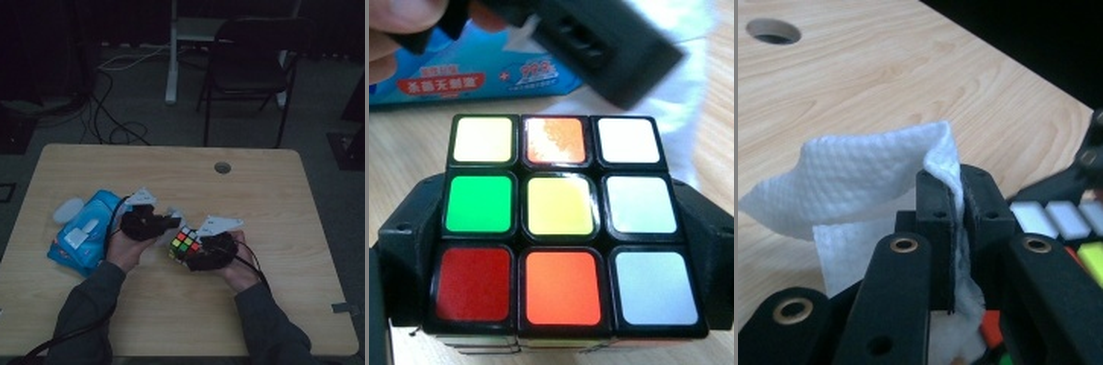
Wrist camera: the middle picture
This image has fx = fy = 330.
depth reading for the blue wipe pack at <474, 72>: 220 mm
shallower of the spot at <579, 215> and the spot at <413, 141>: the spot at <579, 215>
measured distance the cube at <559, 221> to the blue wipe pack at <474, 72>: 172 mm
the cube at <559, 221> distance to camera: 80 mm
